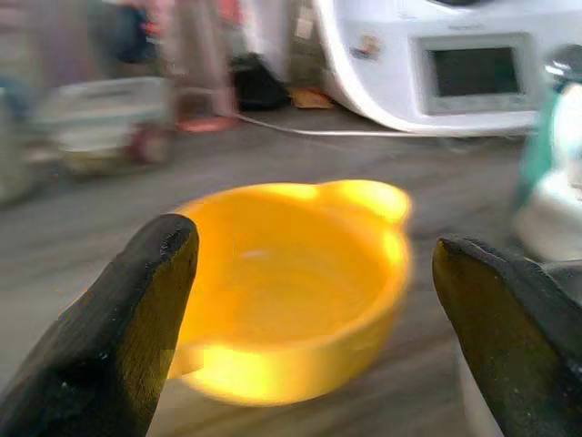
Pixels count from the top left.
Quick one: how much further out is the yellow bowl near (300, 283) than the surface at (542, 283) in cm? Return JSON. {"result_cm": 12.2}
Depth order question: does the surface at (487, 26) come after the surface at (43, 279) going away from the camera? Return JSON. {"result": true}
What distance is there between the yellow bowl near (300, 283) and the surface at (381, 87) in cm? Return JSON. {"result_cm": 24.9}
How much further from the camera does the surface at (19, 25) appear to be than the surface at (271, 422) in cm? Return JSON. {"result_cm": 20.6}
Check which of the surface at (424, 372) and the surface at (381, 87) is farther from the camera. Return JSON. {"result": "surface at (381, 87)"}
Checking: how far is the surface at (542, 283) from the surface at (424, 372) in cm? Return JSON. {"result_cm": 10.5}
